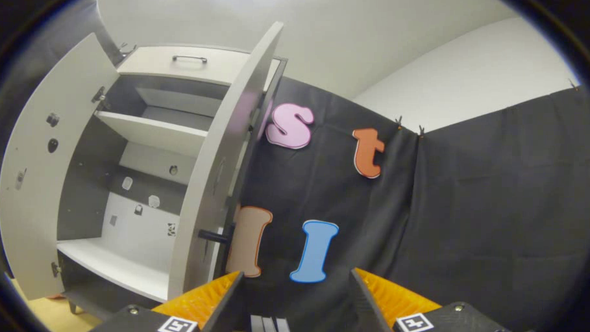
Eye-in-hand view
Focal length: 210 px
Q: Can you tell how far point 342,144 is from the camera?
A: 0.856 m
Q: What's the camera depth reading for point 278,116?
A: 0.803 m
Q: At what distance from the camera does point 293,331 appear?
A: 0.666 m
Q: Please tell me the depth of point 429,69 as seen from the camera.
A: 0.992 m
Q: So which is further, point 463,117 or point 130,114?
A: Point 463,117
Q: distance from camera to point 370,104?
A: 1.511 m
